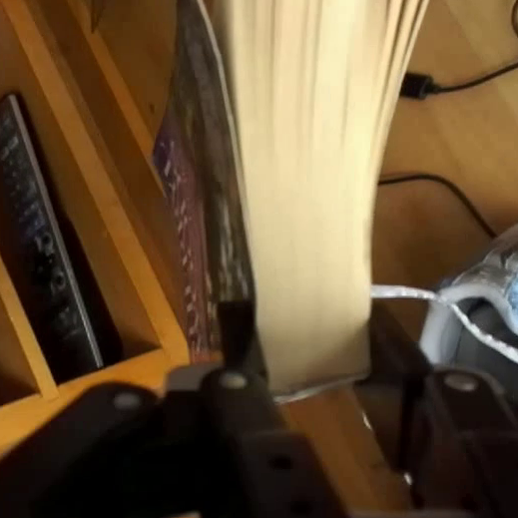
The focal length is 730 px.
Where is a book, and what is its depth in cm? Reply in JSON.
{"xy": [310, 31], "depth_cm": 14.5}
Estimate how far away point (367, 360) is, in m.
0.155
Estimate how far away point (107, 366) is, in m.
0.444
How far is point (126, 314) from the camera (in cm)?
45.2
